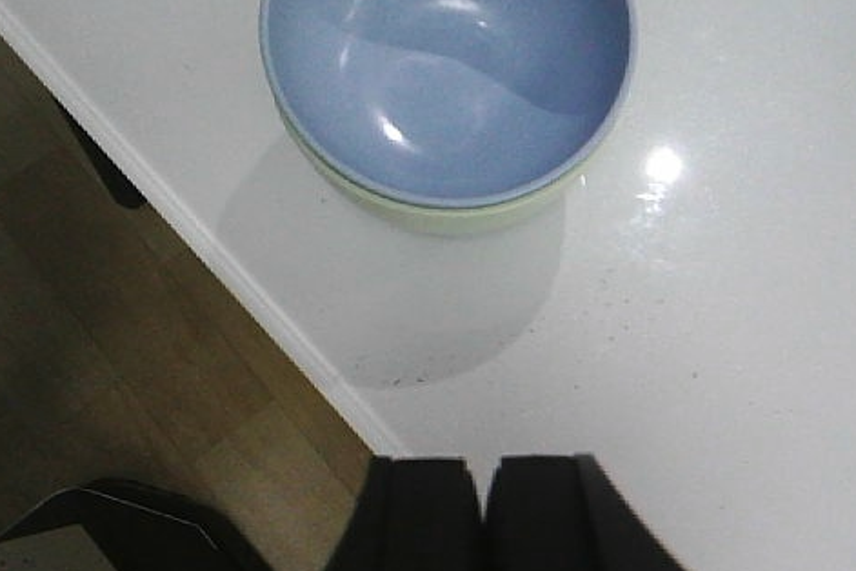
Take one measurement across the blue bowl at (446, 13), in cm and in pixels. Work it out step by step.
Physical size ≈ 13.3 cm
Edge pixels: (262, 39), (631, 39)
Size in the image = 631 - 262 = 369 px
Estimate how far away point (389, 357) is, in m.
0.351
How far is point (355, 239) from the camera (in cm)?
37.0
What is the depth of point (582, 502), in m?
0.102
